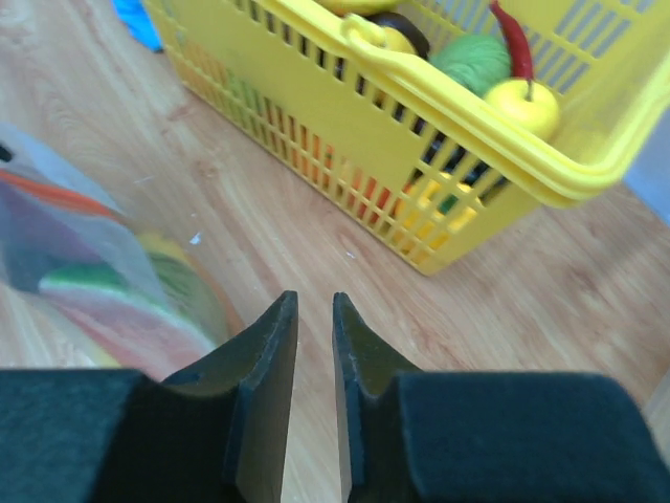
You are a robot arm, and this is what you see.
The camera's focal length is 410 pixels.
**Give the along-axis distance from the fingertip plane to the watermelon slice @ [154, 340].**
3.6 centimeters

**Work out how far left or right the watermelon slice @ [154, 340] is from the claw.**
10.2 centimeters left

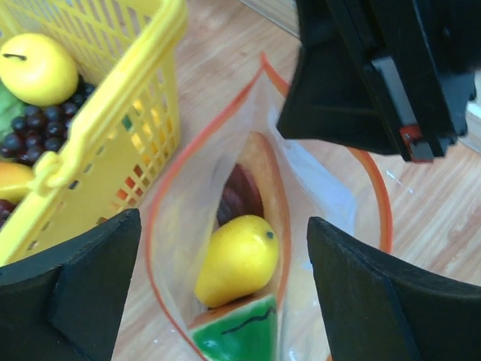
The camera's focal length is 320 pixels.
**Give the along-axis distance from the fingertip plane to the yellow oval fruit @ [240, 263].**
4.0 centimeters

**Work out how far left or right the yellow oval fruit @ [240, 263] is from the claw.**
1.3 centimeters right

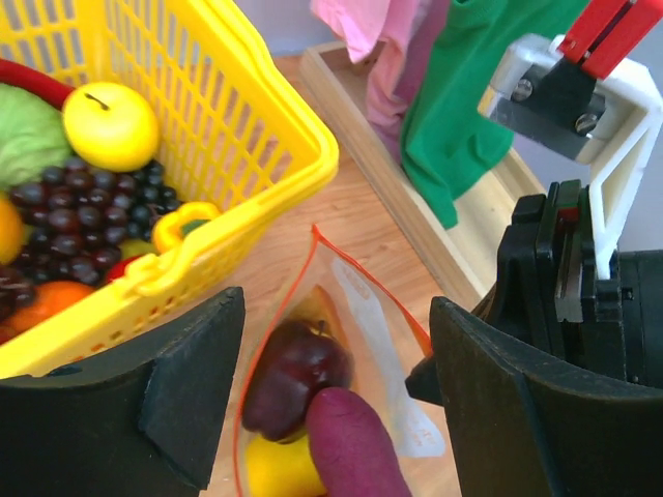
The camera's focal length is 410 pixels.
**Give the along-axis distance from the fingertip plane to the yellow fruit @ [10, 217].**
14.1 centimeters

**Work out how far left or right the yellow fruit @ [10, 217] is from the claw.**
26.7 centimeters left

